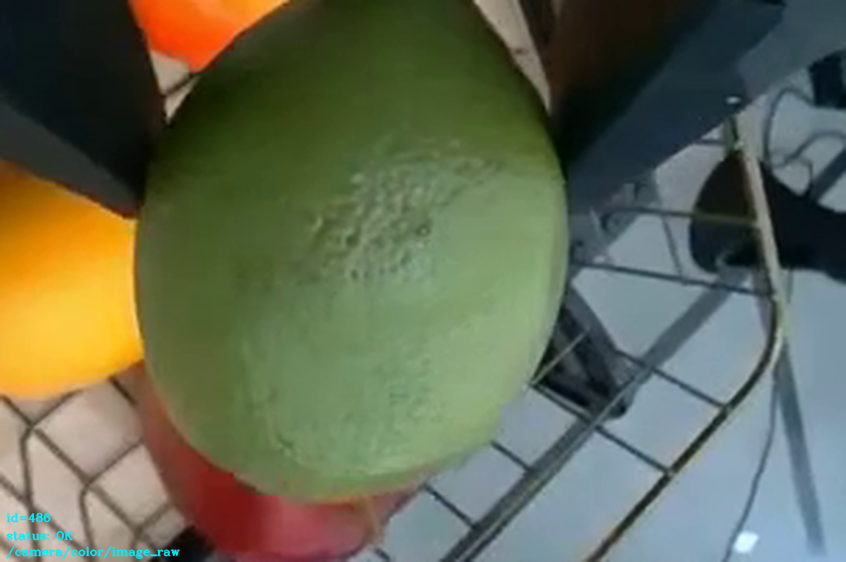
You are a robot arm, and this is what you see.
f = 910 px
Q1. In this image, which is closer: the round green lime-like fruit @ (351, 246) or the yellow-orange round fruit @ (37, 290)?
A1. The round green lime-like fruit.

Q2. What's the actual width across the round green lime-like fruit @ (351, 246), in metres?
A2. 0.045 metres.

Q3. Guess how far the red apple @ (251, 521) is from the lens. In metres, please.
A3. 0.240 metres.

